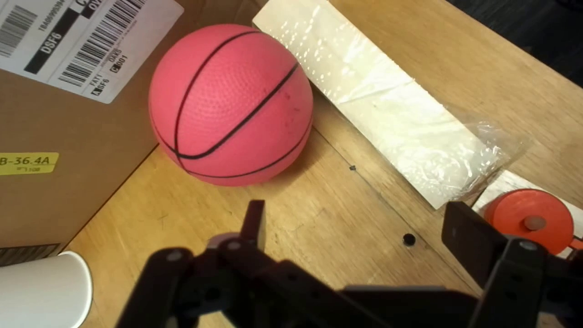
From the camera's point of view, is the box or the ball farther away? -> box
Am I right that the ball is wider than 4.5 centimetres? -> Yes
